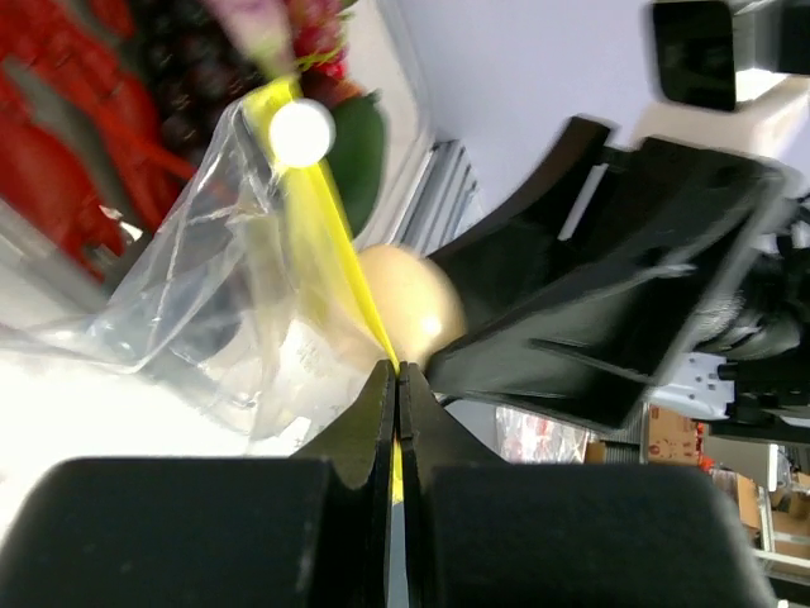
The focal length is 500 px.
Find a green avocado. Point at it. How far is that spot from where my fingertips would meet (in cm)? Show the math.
Where the fingertips would meet: pixel (400, 372), depth: about 14.9 cm
Green avocado: pixel (356, 157), depth: about 27.5 cm
Ahead = object depth - fingertip depth = 27.5 - 14.9 = 12.6 cm
Right of the fingertips: about -2.6 cm
Down from the fingertips: about -10.4 cm
Distance = sqrt(ahead^2 + right^2 + down^2) = sqrt(12.6^2 + (-2.6)^2 + (-10.4)^2) = 16.5 cm
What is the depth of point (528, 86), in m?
0.578
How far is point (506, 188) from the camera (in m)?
0.718
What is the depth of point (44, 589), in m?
0.028
